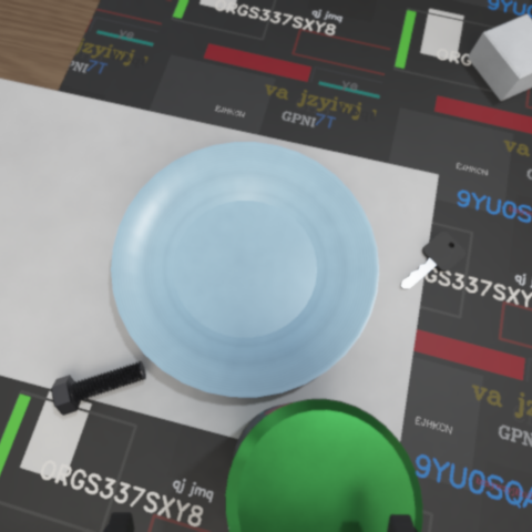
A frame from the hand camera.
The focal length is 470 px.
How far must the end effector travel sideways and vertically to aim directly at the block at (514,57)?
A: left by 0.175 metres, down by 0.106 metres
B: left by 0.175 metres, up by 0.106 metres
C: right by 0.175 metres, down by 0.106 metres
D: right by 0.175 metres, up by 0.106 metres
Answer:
D
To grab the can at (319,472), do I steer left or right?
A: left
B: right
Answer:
B
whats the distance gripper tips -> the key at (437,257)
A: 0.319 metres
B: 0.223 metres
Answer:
B
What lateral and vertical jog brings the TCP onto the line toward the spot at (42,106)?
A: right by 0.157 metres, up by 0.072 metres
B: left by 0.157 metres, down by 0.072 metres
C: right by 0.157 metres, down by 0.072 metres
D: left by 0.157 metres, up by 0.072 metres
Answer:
D
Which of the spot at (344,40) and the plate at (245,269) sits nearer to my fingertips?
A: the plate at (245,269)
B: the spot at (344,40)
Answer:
A
